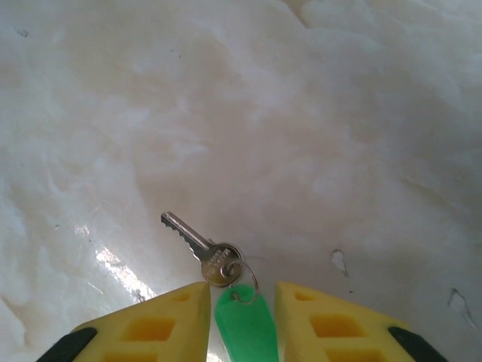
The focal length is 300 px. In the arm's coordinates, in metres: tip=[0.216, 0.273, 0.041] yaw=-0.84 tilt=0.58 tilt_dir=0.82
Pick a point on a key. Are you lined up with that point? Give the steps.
Key: pixel (198, 245)
Where the gripper would land: (247, 277)
Offset right in the picture ≈ -0.021 m
Offset up in the picture ≈ 0.013 m
Picture right, in the arm's axes = (cos(yaw), sin(yaw)) = (cos(-0.84), sin(-0.84)) = (0.667, -0.745)
Picture up, in the arm's axes = (-sin(yaw), cos(yaw)) = (0.745, 0.667)
Move = offset right · picture right + offset up · picture up = -0.021 · (0.667, -0.745) + 0.013 · (0.745, 0.667) = (-0.004, 0.024) m
Goal = tip + move = (0.216, 0.273) + (-0.004, 0.024) = (0.212, 0.297) m
Length of the move = √((-0.004)² + 0.024²) = 0.024 m
Lined up (within 0.02 m)? 0.024 ≥ 0.02, so no
